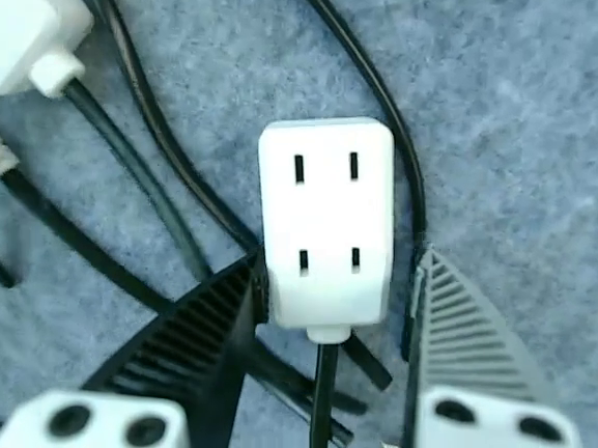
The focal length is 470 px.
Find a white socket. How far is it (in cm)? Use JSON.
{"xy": [325, 226], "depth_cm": 11.0}
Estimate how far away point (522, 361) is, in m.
0.085
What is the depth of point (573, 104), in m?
0.110
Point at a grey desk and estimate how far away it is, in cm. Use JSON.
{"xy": [518, 75], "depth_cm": 10.9}
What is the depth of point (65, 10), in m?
0.108
